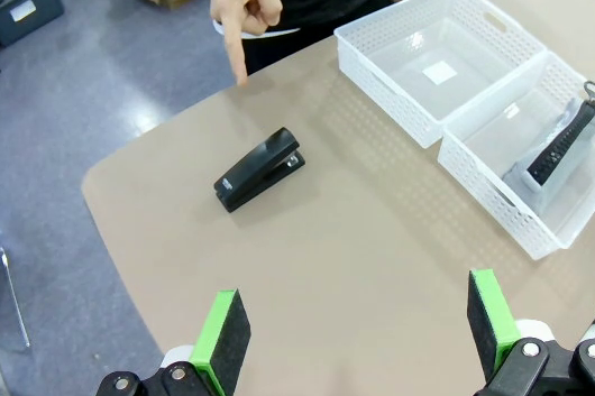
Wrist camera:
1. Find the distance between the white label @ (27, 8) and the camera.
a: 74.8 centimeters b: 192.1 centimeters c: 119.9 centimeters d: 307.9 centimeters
b
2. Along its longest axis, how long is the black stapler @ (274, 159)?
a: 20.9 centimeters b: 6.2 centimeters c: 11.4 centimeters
c
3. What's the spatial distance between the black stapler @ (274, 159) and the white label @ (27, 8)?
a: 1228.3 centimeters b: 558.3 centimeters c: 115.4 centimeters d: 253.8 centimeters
d
